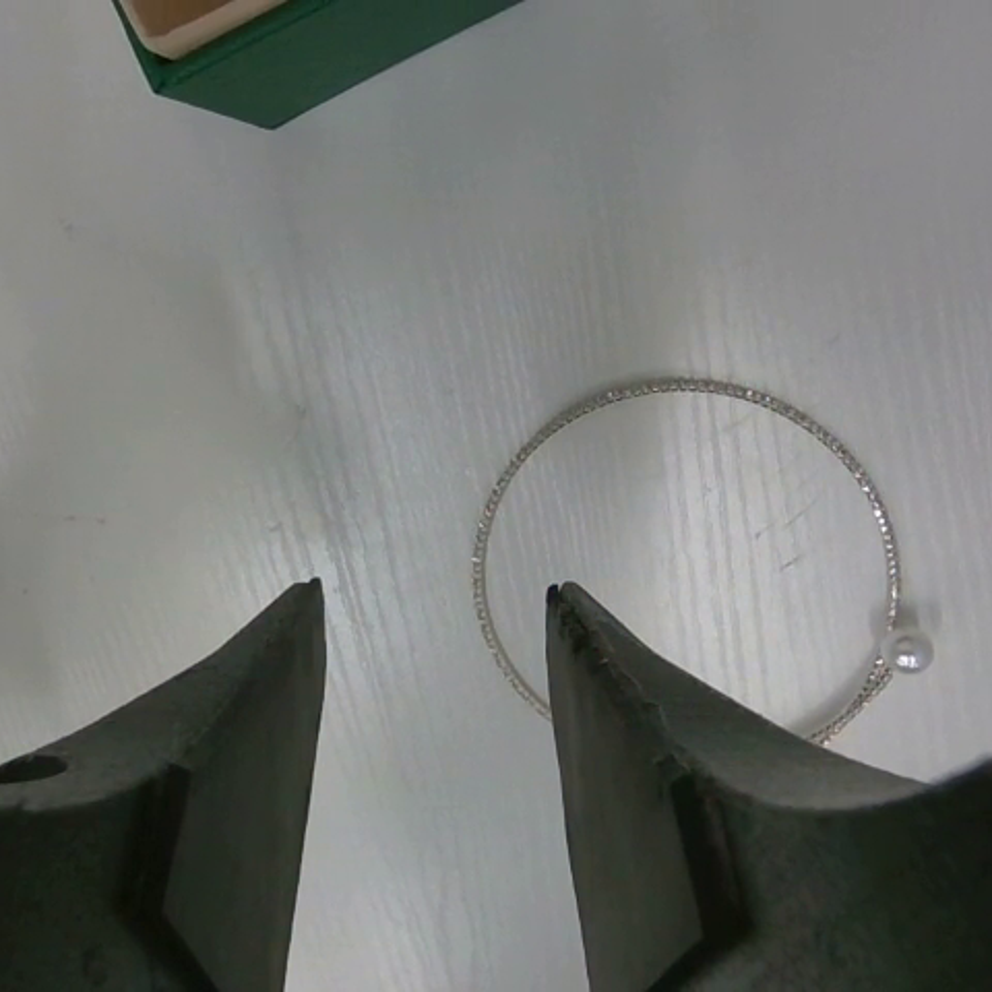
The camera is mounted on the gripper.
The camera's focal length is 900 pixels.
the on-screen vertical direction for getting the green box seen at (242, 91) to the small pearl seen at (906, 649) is down
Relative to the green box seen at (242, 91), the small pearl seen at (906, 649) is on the right in the image.
